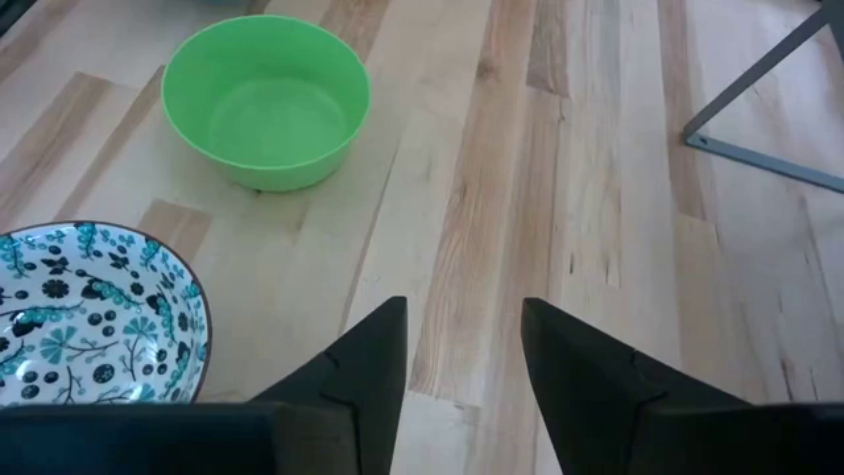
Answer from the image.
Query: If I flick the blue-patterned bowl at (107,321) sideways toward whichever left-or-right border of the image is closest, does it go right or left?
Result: left
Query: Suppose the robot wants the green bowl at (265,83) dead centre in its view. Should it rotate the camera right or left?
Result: left
